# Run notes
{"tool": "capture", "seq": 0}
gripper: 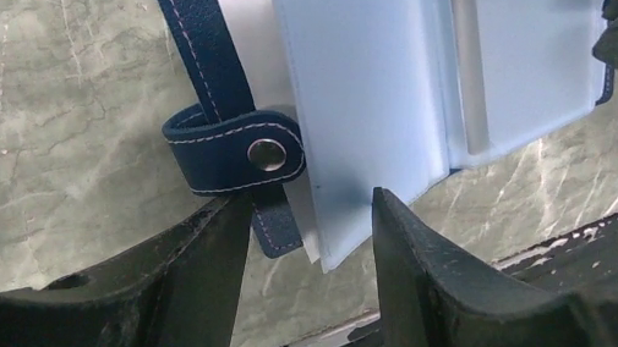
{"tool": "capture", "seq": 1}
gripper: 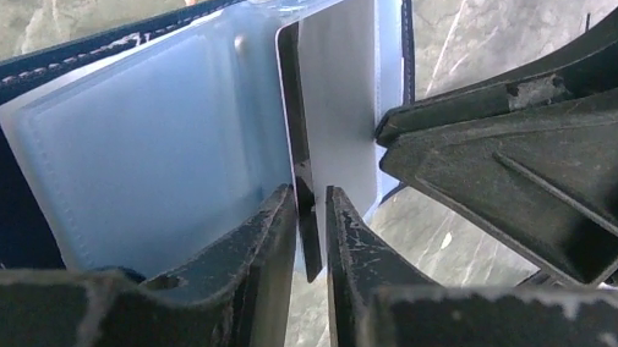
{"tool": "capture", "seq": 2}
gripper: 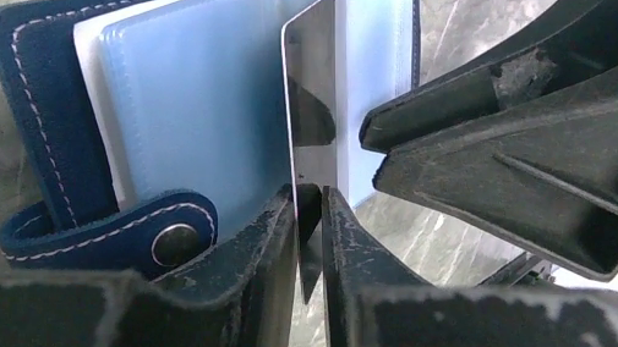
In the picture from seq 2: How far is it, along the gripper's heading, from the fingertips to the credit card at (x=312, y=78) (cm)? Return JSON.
{"estimate_cm": 2.6}
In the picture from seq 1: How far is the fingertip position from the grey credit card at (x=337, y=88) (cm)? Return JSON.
{"estimate_cm": 3.7}
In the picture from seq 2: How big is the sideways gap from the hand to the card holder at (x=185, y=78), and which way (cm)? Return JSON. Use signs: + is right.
{"right_cm": -3.4}
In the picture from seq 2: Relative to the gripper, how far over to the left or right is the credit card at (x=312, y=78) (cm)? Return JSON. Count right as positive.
{"right_cm": -0.7}
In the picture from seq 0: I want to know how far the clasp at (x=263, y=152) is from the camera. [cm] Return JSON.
{"estimate_cm": 12.2}
